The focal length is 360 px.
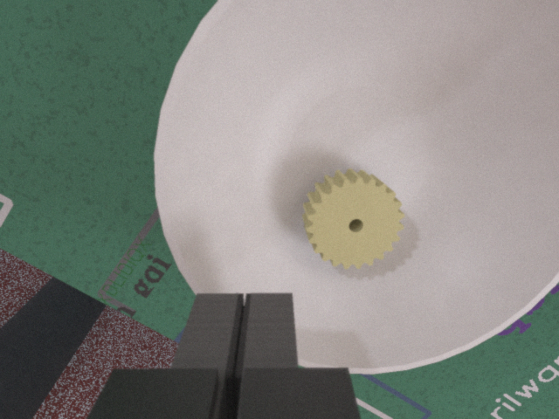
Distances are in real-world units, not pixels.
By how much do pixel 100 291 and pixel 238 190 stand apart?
0.309 feet

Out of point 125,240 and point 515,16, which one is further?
point 125,240

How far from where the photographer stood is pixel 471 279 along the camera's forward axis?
16.1 centimetres

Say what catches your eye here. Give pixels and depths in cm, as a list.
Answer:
- bowl (391, 119): 15.9 cm
- gear (348, 207): 15.1 cm

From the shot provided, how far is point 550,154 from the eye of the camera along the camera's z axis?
0.141 metres

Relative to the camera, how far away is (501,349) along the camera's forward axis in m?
0.215

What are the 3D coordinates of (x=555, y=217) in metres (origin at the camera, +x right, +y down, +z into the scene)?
(0.111, 0.003, 0.143)

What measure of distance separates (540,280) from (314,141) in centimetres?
10.8

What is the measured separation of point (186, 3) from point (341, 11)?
0.062 m

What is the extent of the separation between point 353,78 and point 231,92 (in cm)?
5.4

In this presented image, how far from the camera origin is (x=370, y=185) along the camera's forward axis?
0.488ft

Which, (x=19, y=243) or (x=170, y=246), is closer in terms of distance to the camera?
(x=170, y=246)

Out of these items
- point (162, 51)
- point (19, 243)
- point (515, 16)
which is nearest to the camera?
point (515, 16)

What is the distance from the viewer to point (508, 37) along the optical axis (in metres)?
0.129

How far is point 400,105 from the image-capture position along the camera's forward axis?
157 mm

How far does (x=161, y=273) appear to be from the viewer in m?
0.182

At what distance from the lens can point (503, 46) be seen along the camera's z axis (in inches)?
5.19

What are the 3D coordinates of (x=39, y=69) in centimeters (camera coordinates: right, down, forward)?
(-9.9, -5.8, 14.7)
